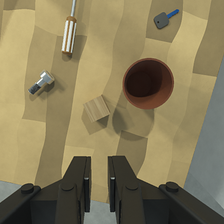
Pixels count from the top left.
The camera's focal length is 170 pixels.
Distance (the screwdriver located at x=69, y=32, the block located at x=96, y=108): 16.1 centimetres
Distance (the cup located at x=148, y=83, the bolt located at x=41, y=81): 22.6 centimetres
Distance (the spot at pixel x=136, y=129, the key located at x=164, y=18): 23.7 centimetres
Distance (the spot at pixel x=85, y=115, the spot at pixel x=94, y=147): 7.8 centimetres
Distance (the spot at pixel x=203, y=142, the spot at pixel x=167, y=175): 37.1 centimetres
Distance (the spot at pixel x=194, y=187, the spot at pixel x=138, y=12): 149.9 centimetres
